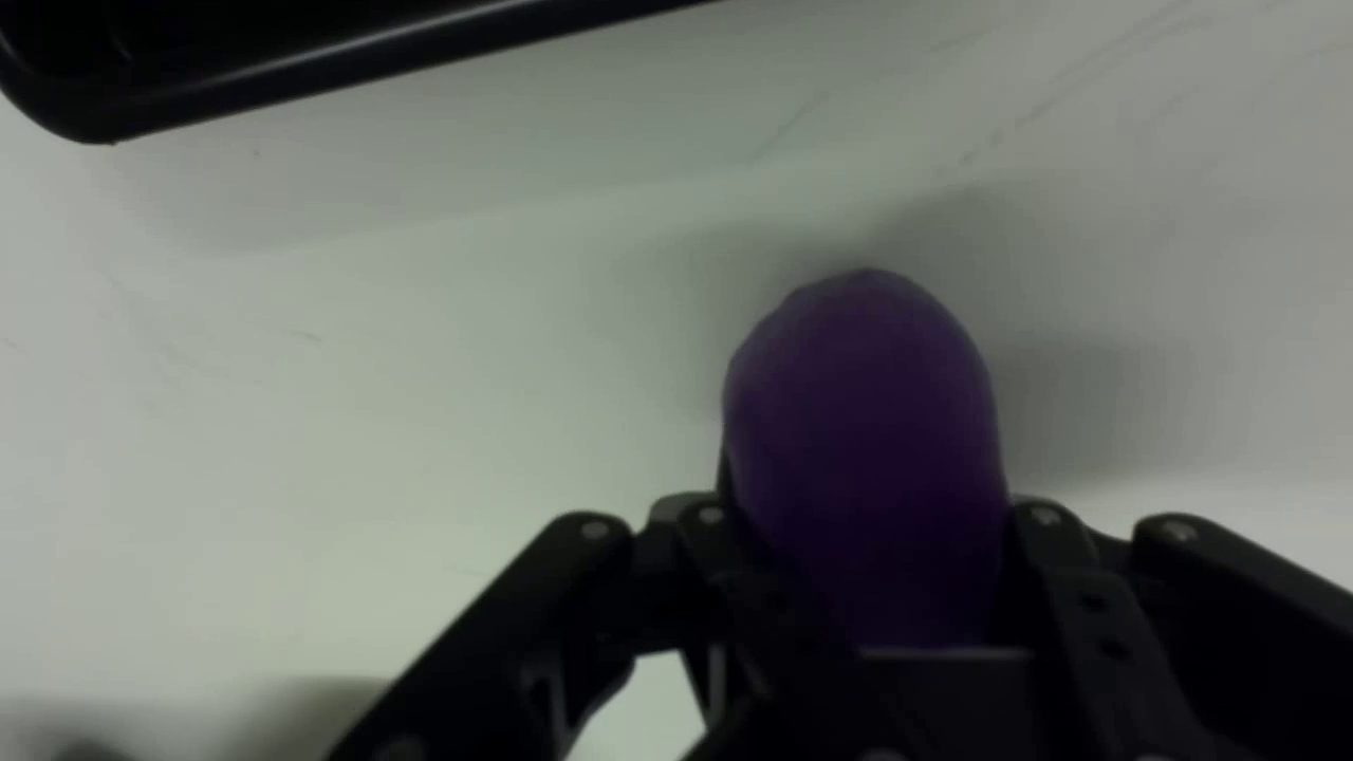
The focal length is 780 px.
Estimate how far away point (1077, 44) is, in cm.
14.7
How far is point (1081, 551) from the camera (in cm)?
11.5
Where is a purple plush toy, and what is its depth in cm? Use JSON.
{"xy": [862, 447], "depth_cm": 12.7}
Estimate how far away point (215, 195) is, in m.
0.21
